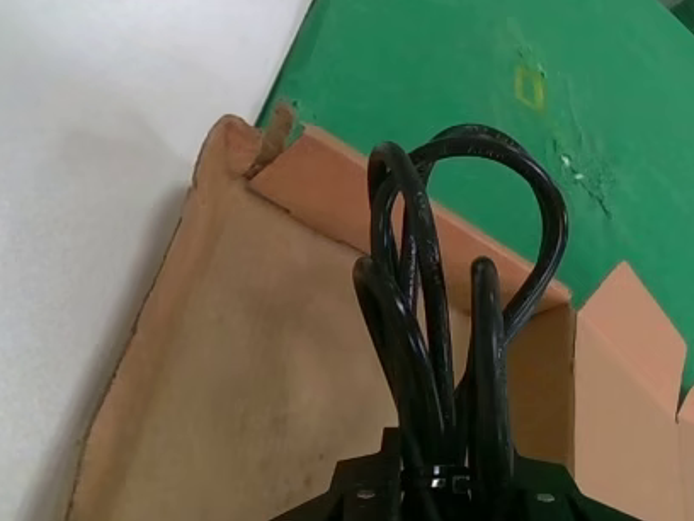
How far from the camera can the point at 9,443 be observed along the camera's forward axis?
238 millimetres

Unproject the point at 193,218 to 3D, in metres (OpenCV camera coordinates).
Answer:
(-0.056, -0.016, 0.251)

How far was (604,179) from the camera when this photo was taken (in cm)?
51.3

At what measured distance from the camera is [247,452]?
0.905 feet

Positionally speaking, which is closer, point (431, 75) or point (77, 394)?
point (77, 394)

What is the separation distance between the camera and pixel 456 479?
0.139 m

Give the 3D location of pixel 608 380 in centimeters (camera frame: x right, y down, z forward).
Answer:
(14.5, 6.7, 36.5)

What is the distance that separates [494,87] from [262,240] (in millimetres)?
241

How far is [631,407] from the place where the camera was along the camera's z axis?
39.1cm

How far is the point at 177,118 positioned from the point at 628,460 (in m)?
0.304

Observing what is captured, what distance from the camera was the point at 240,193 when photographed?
12.12 inches

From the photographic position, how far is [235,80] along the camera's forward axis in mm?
342

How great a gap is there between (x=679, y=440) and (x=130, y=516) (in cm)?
36.9

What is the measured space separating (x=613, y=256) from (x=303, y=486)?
308 mm

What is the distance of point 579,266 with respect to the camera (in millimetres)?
455

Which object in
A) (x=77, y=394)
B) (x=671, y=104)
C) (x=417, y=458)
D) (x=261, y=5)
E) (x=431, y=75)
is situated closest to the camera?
(x=417, y=458)

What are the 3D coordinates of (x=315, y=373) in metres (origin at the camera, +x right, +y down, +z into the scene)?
(-0.014, 0.050, 0.305)

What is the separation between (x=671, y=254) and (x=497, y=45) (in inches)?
8.98

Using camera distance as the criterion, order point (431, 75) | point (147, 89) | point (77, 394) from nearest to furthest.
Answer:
point (77, 394) < point (147, 89) < point (431, 75)

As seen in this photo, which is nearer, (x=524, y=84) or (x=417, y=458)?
(x=417, y=458)

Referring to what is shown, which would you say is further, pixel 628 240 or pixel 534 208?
pixel 628 240

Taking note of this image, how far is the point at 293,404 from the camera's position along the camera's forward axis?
0.965 ft

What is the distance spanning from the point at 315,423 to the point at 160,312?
0.314 ft
